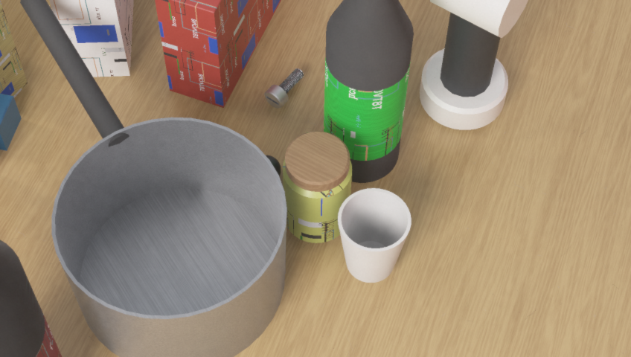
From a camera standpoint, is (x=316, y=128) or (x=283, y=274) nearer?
(x=283, y=274)

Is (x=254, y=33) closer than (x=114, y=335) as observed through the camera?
No

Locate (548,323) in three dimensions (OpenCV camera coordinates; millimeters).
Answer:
(214, 133, 1056)

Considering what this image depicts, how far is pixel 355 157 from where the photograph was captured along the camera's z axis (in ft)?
3.608

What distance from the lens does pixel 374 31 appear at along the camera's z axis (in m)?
0.962

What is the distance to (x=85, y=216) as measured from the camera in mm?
1061

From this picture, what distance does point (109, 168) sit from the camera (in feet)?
3.463

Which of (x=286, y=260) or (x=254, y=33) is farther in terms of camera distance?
(x=254, y=33)

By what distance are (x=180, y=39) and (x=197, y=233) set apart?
0.617 feet

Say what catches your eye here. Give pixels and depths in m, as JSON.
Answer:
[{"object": "cup", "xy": [373, 229], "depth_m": 1.083}, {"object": "bolt", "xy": [280, 91], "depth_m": 1.169}]

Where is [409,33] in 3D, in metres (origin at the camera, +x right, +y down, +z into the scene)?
(0.081, -0.125, 0.989)

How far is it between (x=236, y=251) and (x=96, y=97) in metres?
0.195

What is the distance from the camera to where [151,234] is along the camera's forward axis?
109.9 centimetres

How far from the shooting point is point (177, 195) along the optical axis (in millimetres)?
1122

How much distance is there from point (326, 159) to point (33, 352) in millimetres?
310

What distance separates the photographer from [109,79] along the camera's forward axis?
120.3 centimetres

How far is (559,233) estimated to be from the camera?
1108 mm

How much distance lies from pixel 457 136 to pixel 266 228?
221 millimetres
